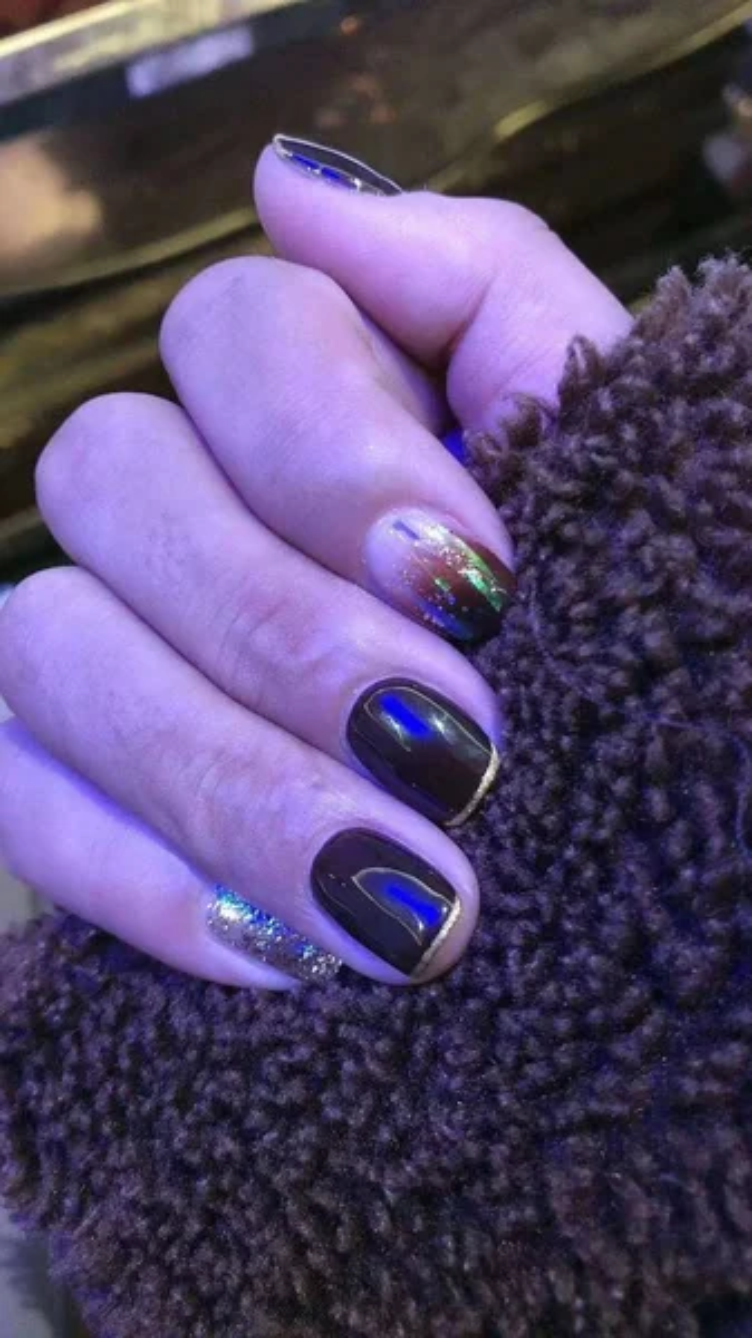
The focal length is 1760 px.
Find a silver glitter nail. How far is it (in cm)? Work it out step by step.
Location: (266, 937)
Endpoints: (208, 906), (333, 977)
Span in pixels = sqrt((333 - 208)^2 + (977 - 906)^2) = 144 px
Physical span ≈ 1.2 cm
Depth = focal length * physical span / span in pixels = 1760 * 1.2 / 144 = 14.7 cm
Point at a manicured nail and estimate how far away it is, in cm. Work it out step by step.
Location: (422, 750)
Endpoints: (362, 696), (480, 799)
Span in pixels = sqrt((480 - 362)^2 + (799 - 696)^2) = 157 px
Physical span ≈ 1.2 cm
Depth = focal length * physical span / span in pixels = 1760 * 1.2 / 157 = 13.5 cm
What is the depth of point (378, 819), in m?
0.142
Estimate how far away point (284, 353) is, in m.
0.154
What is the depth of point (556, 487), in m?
0.137
